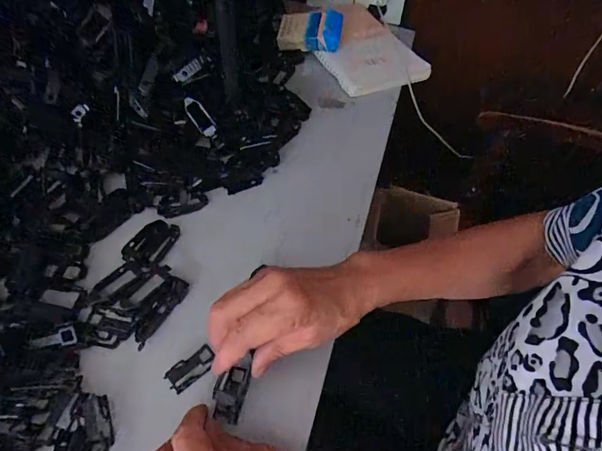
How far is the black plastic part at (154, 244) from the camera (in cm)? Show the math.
Opposite edges: (165, 221), (125, 261)
True size ≈ 5.5 cm
Size in pixels = √((165 − 125)² + (261 − 221)²) = 57 px
Focal length ≈ 390 px
Distance from the camera = focal length × true size ÷ size in pixels = 390 × 5.5 ÷ 57 = 37.6 cm
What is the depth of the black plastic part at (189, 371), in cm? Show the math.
Opposite edges: (170, 388), (213, 353)
True size ≈ 4.6 cm
Size in pixels = √((213 − 170)² + (388 − 353)²) = 55 px
Distance from the camera = focal length × true size ÷ size in pixels = 390 × 4.6 ÷ 55 = 32.6 cm
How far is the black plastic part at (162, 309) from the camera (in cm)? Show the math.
Opposite edges: (186, 281), (135, 341)
True size ≈ 7.0 cm
Size in pixels = √((186 − 135)² + (341 − 281)²) = 79 px
Distance from the camera = focal length × true size ÷ size in pixels = 390 × 7.0 ÷ 79 = 34.6 cm
